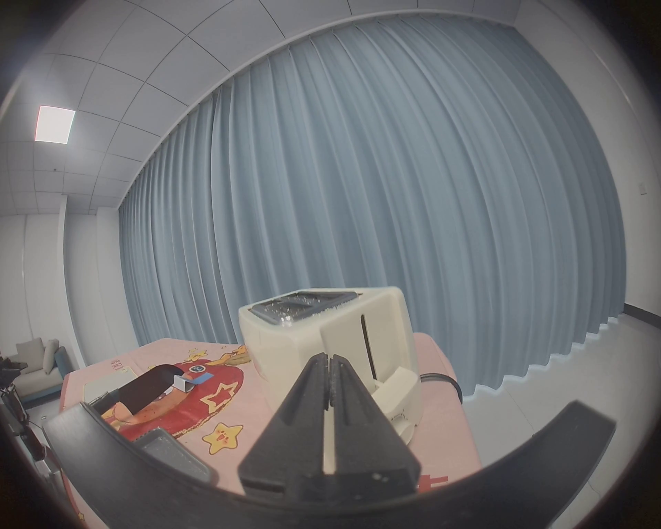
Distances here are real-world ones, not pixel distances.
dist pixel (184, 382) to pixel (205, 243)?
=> Pixel (184, 382) and pixel (205, 243) sit about 113.6cm from each other.
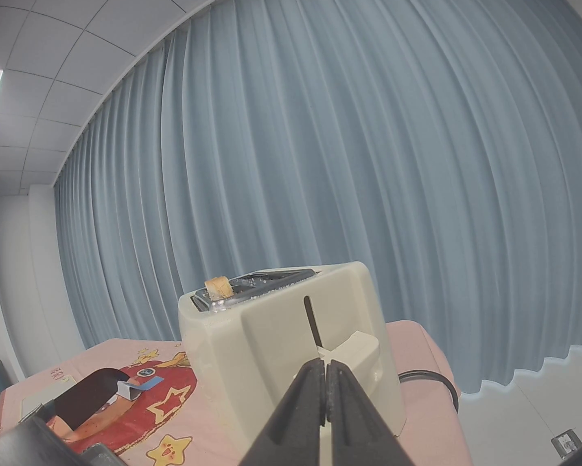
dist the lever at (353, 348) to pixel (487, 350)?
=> The lever at (353, 348) and pixel (487, 350) sit about 108.9cm from each other.
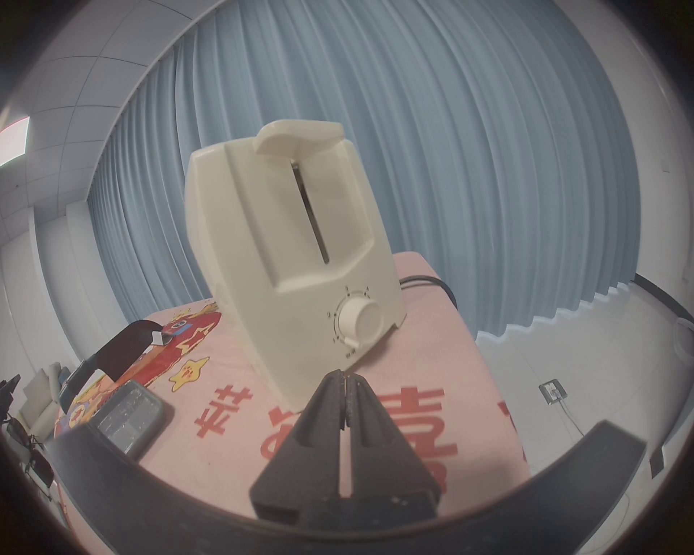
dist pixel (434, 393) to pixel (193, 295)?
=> Pixel (434, 393) and pixel (193, 295) sit about 164.3cm from each other.
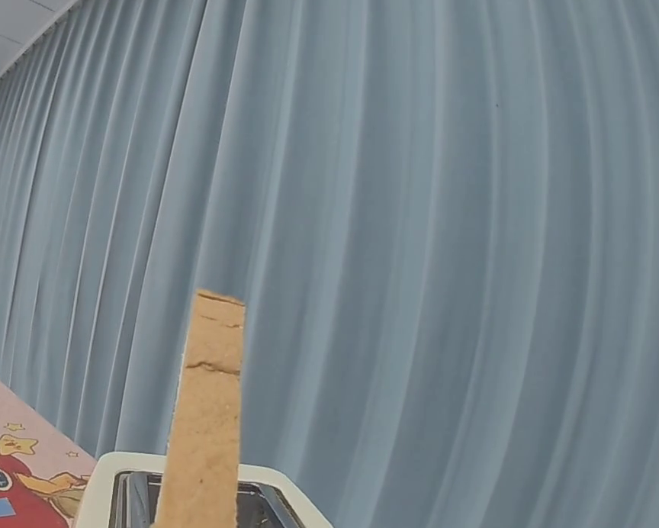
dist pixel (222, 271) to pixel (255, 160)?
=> Pixel (222, 271) and pixel (255, 160) sit about 31.8cm from each other.
